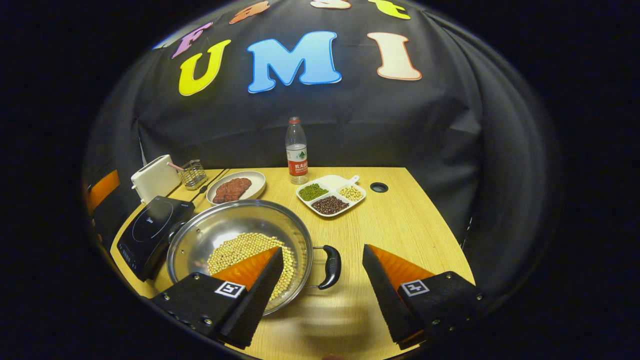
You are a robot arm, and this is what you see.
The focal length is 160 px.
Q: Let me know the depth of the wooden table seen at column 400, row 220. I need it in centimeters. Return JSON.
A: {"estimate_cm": 32.8}
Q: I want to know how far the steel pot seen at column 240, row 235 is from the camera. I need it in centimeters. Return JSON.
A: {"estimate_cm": 29.2}
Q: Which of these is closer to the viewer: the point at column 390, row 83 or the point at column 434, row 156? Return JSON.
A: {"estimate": "point at column 390, row 83"}
